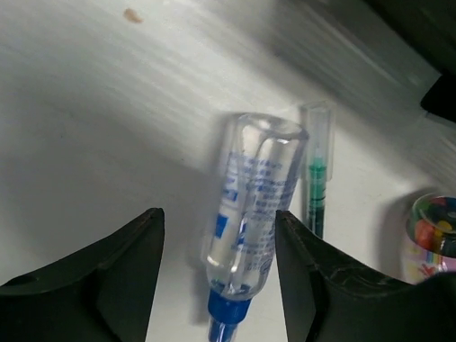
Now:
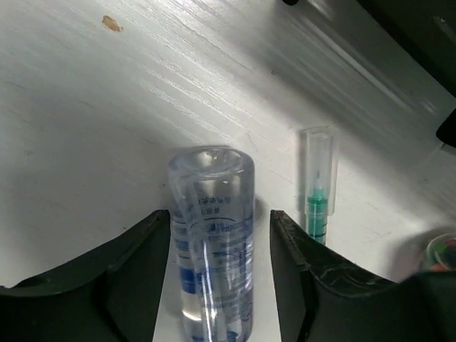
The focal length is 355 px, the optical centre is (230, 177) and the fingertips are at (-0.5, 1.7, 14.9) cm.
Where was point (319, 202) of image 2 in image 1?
[319, 170]
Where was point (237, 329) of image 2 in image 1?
[254, 280]
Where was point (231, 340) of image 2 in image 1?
[243, 290]
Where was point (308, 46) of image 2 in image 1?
[307, 29]
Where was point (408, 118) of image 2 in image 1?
[396, 90]
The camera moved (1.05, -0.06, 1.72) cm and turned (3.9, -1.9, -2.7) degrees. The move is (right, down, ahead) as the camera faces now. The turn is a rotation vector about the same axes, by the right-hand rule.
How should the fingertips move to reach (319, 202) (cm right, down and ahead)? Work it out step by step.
Same point in image 1: (319, 170)
Lens distortion: small
With the camera's turn undone = (319, 170) rotated by (-3.9, 1.9, 2.7) degrees = (331, 199)
Disparity in x = 331 - 319 = 12 px
Pixels from centre = 331 - 230 = 101 px
Depth = (focal length * move right - pixels from centre * move ahead) / disparity = (355 * 1.05 - 101 * 1.72) / 12 = (372.75 - 173.72) / 12 = 199.03 / 12 = 16.6 cm
Right of the camera = (x - centre x) * depth / focal length = (319 - 230) * 16.6 / 355 = 4.2 cm
Down from the camera = (y - centre y) * depth / focal length = (202 - 177) * 16.6 / 355 = 1.2 cm
From the fingertips = (right, down, depth) - fingertips = (4.2, 1.2, 16.6) - (-0.5, 1.7, 14.9) = (4.7, -0.5, 1.7) cm
Between the fingers? maybe
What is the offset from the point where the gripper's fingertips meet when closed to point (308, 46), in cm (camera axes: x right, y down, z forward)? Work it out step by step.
Same point in image 1: (307, 29)
Lens distortion: small
With the camera's turn undone = (307, 29) rotated by (-3.9, 1.9, 2.7) degrees = (324, 60)
Disparity in x = 324 - 308 = 16 px
Pixels from centre = 324 - 230 = 94 px
Depth = (focal length * move right - pixels from centre * move ahead) / disparity = (355 * 1.05 - 94 * 1.72) / 16 = (372.75 - 161.68) / 16 = 211.07 / 16 = 13.2 cm
Right of the camera = (x - centre x) * depth / focal length = (308 - 230) * 13.2 / 355 = 2.9 cm
Down from the camera = (y - centre y) * depth / focal length = (46 - 177) * 13.2 / 355 = -4.9 cm
From the fingertips = (right, down, depth) - fingertips = (2.9, -4.9, 13.2) - (-0.5, 1.7, 14.9) = (3.4, -6.6, -1.7) cm
Between the fingers? no
